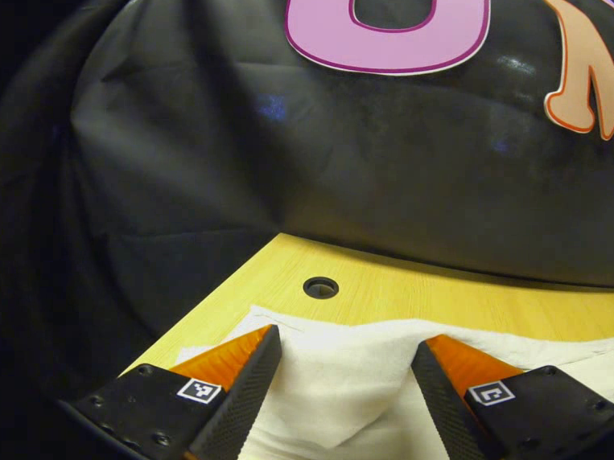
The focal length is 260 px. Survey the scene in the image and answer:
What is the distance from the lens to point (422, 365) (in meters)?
0.114

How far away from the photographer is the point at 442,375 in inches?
3.38

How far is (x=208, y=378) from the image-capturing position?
89mm

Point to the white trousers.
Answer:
[349,392]

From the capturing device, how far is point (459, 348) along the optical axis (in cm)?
10.2

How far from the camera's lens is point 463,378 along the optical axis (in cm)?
7.7

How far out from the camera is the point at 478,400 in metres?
0.055
